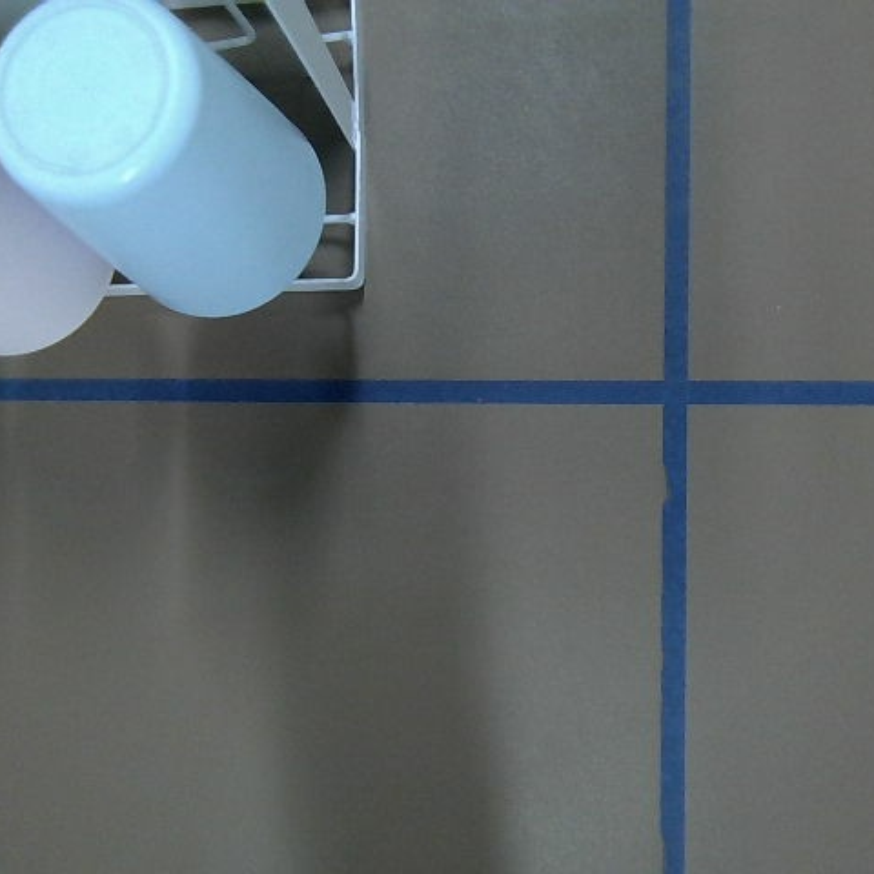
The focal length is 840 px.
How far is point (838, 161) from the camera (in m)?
0.347
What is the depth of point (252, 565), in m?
0.361
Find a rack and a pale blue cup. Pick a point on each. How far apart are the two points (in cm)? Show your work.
Rack: pixel (341, 86), depth ≈ 32.7 cm
Pale blue cup: pixel (142, 141), depth ≈ 20.2 cm
Offset across the image ≈ 7.1 cm
Depth offset = 32.7 - 20.2 = 12.5 cm
Total distance = √(offset across the image² + depth offset²) = √(7.1² + 12.5²) = 14.4 cm
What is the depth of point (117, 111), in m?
0.202
